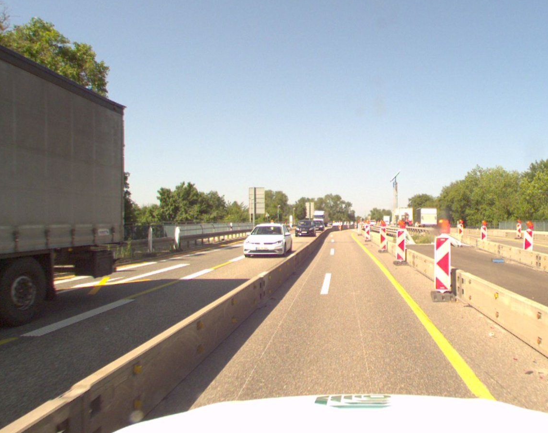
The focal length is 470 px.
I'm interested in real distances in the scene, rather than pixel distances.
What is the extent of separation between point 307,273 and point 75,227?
22.1 ft

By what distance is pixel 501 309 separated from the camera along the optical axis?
6.24 meters

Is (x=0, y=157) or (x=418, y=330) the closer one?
(x=418, y=330)

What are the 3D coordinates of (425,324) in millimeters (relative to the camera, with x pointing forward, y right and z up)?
(6500, 2233, -1544)

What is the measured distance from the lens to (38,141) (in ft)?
26.1

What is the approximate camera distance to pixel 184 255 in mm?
21797

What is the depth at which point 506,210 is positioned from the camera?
2586 inches

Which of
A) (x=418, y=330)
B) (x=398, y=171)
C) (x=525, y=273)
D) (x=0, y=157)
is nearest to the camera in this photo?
(x=418, y=330)

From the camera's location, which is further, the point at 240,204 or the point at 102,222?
the point at 240,204

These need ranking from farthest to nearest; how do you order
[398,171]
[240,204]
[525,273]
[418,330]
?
[240,204], [398,171], [525,273], [418,330]

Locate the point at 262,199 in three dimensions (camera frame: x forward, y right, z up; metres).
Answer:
(71.41, -1.12, 2.48)

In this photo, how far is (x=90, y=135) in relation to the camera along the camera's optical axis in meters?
9.49

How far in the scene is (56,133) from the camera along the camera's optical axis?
8.45 meters

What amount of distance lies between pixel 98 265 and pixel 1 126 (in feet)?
13.4

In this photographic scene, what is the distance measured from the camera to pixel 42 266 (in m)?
8.25

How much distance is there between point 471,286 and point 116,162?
7.54m

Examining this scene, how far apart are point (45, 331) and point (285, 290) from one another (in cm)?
472

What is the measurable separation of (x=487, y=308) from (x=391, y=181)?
43.4 m

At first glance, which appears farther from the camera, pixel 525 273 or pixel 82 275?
pixel 525 273

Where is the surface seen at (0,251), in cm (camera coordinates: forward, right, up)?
(717, -368, -48)

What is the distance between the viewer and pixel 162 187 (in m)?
58.9

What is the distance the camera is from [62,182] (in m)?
8.59

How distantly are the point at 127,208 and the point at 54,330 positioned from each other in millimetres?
4046
